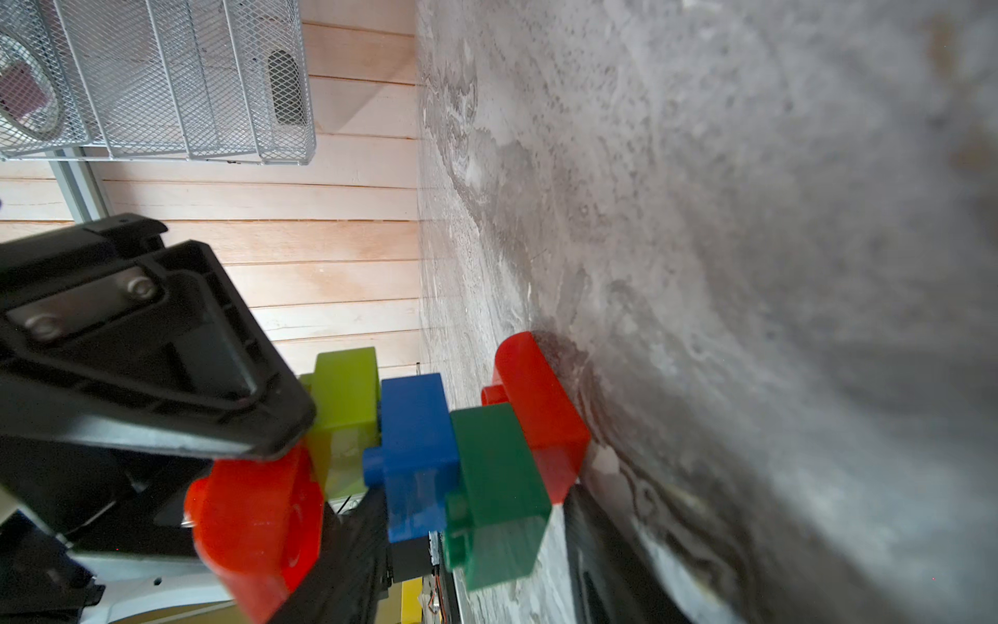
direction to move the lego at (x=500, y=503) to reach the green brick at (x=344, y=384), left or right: left
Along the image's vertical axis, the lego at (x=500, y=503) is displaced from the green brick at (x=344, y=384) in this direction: down.
